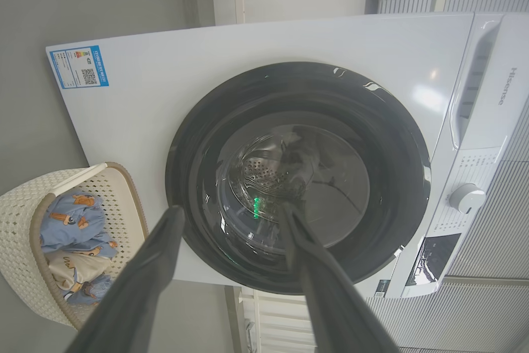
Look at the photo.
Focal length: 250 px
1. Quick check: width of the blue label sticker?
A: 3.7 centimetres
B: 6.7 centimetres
B
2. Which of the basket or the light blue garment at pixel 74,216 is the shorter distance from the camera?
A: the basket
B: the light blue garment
A
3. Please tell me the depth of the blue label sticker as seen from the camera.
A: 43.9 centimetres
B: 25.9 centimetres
A
